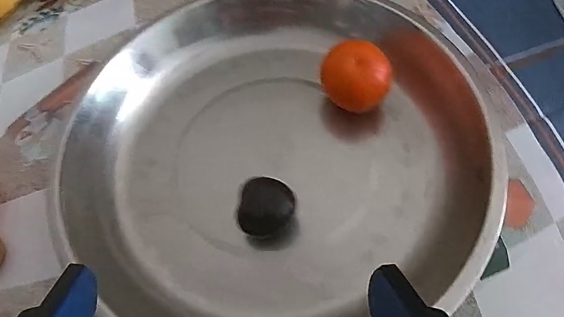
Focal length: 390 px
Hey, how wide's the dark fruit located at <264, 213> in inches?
1.0 inches

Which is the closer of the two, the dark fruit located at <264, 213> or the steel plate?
The dark fruit

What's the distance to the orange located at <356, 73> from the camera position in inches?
7.5 inches

